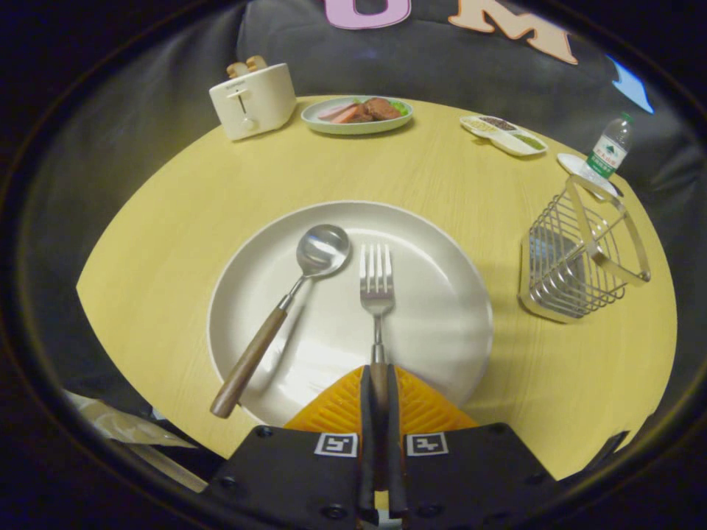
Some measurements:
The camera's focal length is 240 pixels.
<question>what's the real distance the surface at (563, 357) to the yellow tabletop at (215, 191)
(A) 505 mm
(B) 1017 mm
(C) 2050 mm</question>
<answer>(A) 505 mm</answer>
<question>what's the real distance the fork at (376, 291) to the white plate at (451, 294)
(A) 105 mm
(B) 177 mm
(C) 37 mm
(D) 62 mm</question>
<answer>(D) 62 mm</answer>
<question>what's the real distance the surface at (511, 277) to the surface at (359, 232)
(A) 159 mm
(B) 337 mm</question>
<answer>(A) 159 mm</answer>
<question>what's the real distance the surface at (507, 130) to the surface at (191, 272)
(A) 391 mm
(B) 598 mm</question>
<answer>(B) 598 mm</answer>
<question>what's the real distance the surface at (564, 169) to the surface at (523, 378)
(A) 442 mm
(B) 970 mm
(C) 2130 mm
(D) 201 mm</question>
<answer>(A) 442 mm</answer>
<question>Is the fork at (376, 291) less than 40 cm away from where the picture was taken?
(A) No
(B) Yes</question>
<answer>(B) Yes</answer>
